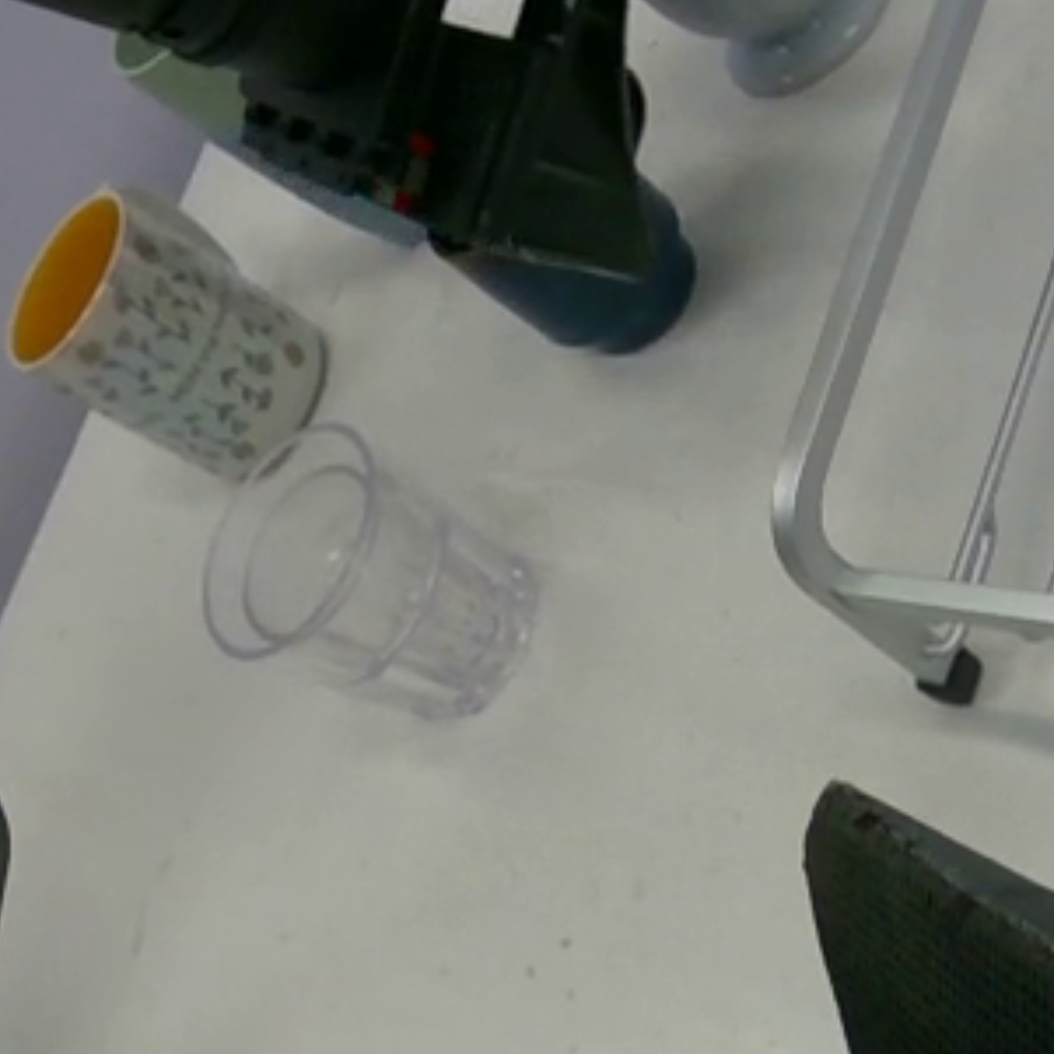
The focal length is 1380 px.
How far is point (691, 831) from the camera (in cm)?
40.4
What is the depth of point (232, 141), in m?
0.565
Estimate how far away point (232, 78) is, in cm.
53.1
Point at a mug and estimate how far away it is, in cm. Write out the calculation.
Location: (145, 323)
Endpoints: (42, 255), (309, 410)
Size in pixels = sqrt((309 - 42)^2 + (410 - 255)^2) = 309 px
Real size ≈ 13.9 cm
Depth = focal length * real size / size in pixels = 1380 * 13.9 / 309 = 62.1 cm
